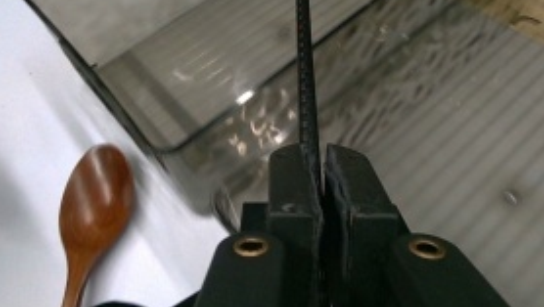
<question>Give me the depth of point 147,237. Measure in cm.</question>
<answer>The camera is 23.8 centimeters from point 147,237.</answer>
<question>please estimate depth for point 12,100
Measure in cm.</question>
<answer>It's roughly 30.1 centimeters from the lens.</answer>
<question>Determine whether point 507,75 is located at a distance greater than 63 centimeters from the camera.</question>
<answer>No.</answer>
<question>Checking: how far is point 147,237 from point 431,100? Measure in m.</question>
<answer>They're about 0.188 meters apart.</answer>
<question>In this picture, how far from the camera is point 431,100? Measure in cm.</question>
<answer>Depth: 26.3 centimeters.</answer>
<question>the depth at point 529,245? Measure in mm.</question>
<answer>212 millimeters from the camera.</answer>
